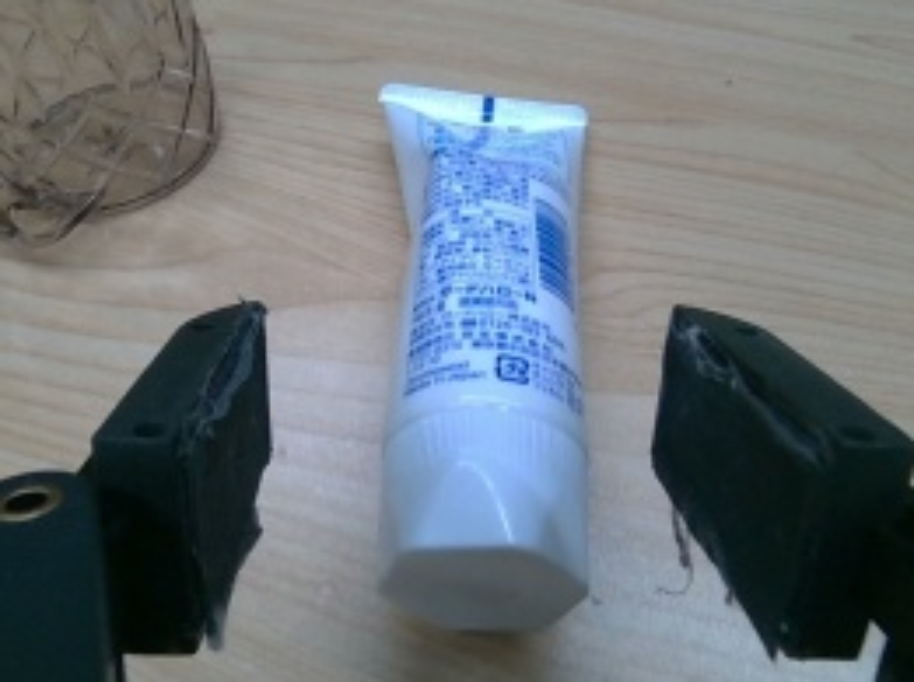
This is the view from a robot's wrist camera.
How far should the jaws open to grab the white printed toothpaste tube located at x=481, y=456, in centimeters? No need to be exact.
The white printed toothpaste tube located at x=481, y=456: about 3 cm.
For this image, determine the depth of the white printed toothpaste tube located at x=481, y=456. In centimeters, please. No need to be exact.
The camera is 13 cm from the white printed toothpaste tube located at x=481, y=456.
